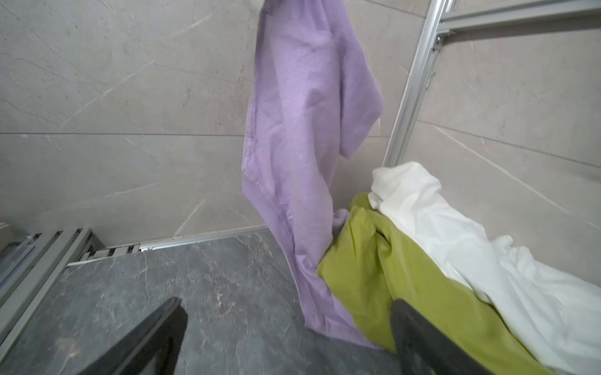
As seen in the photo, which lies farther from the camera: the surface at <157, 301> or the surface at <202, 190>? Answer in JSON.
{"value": "surface at <202, 190>"}

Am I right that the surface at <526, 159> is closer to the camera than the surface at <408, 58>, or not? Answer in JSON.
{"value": true}

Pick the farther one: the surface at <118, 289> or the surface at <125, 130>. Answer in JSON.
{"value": "surface at <125, 130>"}

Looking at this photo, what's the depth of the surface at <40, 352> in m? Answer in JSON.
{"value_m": 0.239}

